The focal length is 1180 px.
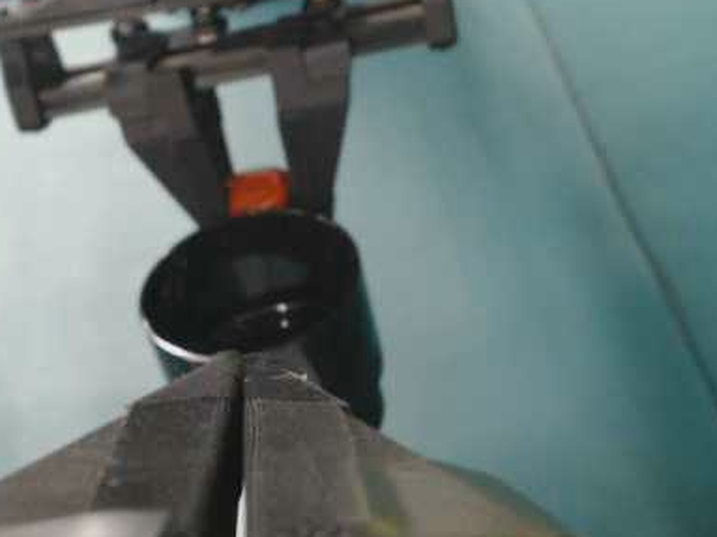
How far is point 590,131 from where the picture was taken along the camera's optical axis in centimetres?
58.6

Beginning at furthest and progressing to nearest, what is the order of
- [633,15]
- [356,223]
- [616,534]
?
[633,15] → [356,223] → [616,534]

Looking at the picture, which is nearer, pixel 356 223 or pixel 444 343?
pixel 444 343

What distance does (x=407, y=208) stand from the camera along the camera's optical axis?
562mm

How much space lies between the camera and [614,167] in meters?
0.56

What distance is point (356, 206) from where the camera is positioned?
0.57 metres

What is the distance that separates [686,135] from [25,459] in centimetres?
33.9

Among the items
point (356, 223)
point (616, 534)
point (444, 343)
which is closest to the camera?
point (616, 534)

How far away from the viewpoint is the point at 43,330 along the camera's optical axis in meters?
0.54

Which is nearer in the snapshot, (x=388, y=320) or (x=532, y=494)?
(x=532, y=494)

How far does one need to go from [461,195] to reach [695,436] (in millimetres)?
178

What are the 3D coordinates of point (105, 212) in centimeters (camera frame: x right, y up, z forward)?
(-12.8, 2.9, 59.8)

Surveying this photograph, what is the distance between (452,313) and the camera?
50.4 cm

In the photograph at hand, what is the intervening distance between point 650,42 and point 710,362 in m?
0.23

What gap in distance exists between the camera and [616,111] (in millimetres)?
594

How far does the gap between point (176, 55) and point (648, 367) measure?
222 millimetres

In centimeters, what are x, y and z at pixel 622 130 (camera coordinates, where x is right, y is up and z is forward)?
(12.8, 6.7, 58.3)

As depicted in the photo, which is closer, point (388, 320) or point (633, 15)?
point (388, 320)

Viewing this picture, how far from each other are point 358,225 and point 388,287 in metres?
0.05

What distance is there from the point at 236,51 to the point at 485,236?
201 millimetres

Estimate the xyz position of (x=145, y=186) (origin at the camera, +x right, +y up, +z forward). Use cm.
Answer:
(-11.0, 4.3, 61.0)

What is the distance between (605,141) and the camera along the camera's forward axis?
57.7cm

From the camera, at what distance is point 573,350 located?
0.48 metres
